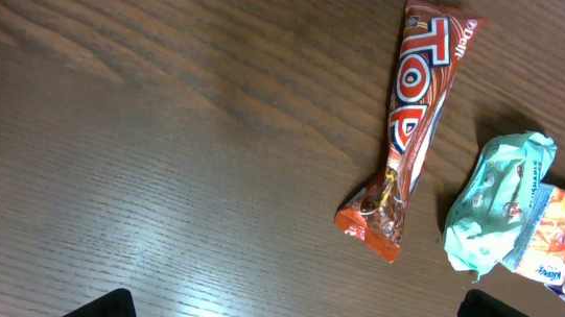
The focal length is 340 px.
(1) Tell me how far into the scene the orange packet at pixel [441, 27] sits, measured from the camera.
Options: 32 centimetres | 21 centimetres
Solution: 21 centimetres
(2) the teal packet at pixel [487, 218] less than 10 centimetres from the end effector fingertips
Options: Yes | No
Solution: No
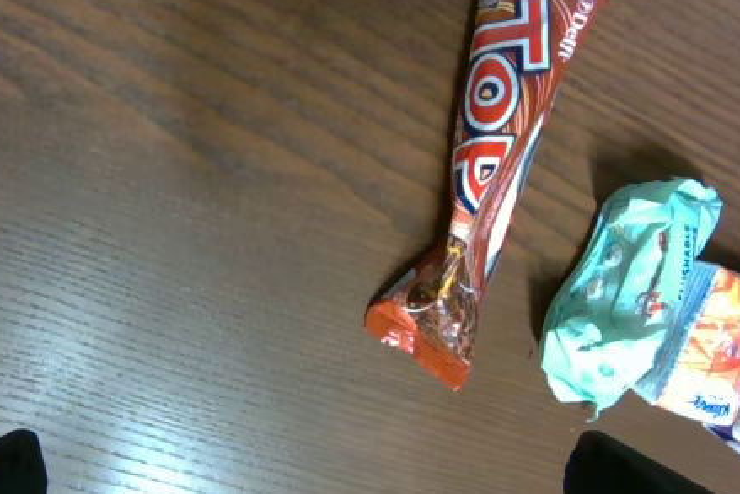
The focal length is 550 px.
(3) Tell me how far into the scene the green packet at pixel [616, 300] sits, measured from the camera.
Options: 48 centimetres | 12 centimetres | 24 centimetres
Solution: 24 centimetres
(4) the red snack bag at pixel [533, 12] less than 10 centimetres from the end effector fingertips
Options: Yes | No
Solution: No
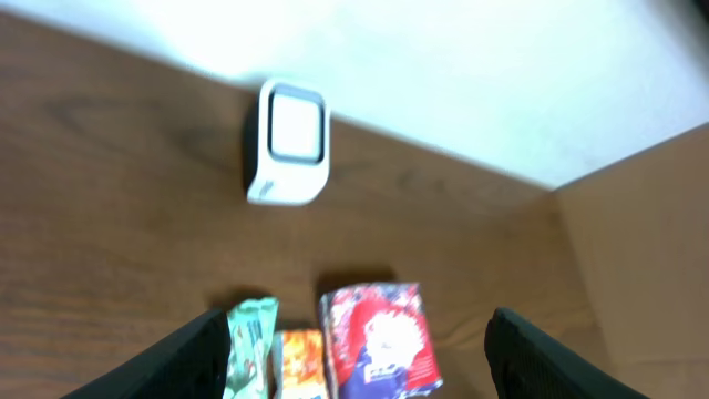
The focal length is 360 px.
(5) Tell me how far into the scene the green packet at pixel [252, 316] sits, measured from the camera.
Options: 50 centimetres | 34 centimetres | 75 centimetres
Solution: 34 centimetres
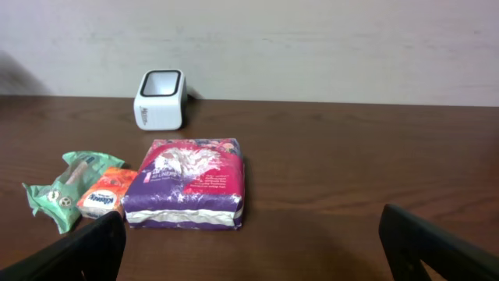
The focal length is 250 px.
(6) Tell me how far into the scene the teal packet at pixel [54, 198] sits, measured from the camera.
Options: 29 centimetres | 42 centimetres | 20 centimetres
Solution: 29 centimetres
